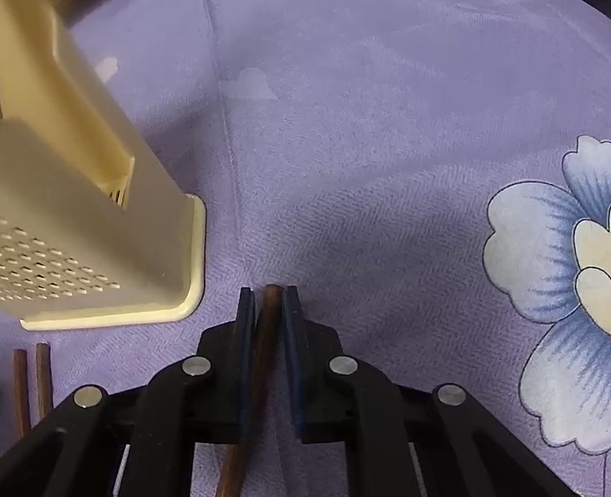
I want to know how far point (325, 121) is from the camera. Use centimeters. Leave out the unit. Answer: 16.5
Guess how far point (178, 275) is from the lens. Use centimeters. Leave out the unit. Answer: 13.3
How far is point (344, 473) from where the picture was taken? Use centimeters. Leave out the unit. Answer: 10.1
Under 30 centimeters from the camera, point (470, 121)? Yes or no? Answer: yes
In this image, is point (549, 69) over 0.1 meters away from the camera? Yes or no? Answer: yes
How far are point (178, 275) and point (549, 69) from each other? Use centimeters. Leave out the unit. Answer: 21.8
